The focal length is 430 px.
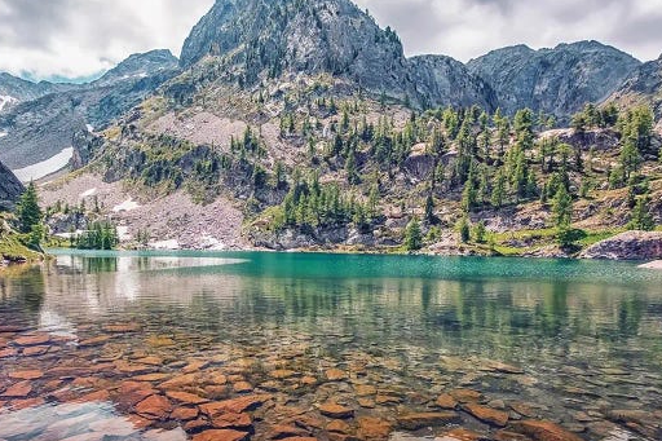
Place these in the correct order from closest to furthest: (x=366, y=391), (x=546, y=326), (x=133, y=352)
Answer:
1. (x=366, y=391)
2. (x=133, y=352)
3. (x=546, y=326)

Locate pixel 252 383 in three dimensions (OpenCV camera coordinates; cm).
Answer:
(-301, 615, 1590)

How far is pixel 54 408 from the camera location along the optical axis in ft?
40.2

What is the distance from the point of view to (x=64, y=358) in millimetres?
17430

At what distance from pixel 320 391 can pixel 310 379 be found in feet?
4.39

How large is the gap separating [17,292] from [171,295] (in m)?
14.0

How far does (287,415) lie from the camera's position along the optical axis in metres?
13.1

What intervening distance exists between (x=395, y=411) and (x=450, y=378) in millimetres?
4918

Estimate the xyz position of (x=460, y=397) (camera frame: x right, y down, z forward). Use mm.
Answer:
(4507, 6310, 15857)

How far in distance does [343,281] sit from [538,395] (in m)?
50.7

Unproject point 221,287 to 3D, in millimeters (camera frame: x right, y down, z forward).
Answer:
(-14134, 8654, 53289)

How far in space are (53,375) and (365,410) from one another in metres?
11.7

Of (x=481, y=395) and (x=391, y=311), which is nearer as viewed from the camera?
(x=481, y=395)

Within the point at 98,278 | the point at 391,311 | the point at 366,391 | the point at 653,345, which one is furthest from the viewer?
the point at 98,278

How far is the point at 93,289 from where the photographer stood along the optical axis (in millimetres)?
45355

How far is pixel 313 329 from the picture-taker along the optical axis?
2788 cm

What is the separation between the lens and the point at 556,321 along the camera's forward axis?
34056 millimetres

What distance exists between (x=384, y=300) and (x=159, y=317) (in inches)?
911

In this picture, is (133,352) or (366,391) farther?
(133,352)

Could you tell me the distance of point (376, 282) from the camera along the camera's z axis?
216ft

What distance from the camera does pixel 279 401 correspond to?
14287 millimetres

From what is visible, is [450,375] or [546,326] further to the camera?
[546,326]

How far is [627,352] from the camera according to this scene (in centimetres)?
2453
